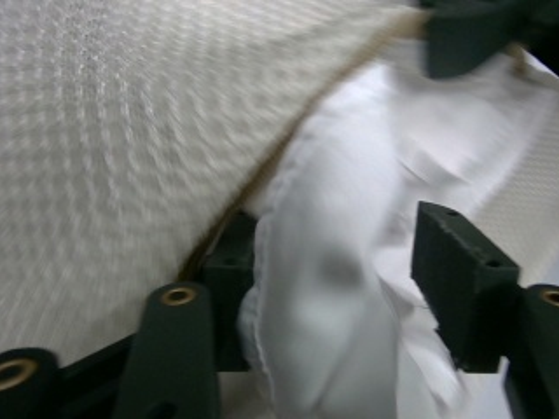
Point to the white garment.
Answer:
[325, 288]

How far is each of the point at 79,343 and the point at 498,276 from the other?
10.5 centimetres

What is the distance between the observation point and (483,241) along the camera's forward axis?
3.12 inches

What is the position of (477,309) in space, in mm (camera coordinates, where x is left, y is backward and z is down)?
(-38, -70, 19)

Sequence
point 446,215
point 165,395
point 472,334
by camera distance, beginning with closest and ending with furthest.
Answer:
point 165,395 → point 472,334 → point 446,215

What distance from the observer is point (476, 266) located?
0.231ft

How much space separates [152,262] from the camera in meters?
0.116

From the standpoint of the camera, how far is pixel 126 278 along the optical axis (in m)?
0.117

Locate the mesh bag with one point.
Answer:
(114, 131)

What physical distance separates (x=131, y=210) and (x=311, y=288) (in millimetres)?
57

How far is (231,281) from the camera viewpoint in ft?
0.261

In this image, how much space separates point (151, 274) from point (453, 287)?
0.085 metres

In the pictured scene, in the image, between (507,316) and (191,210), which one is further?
(191,210)

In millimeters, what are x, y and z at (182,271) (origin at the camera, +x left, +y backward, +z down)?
(26, -105, 17)

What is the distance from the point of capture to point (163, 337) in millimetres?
61

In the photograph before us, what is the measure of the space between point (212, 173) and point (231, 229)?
0.026 meters

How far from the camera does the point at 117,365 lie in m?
0.068

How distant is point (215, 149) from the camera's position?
4.39 inches

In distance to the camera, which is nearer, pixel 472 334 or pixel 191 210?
pixel 472 334
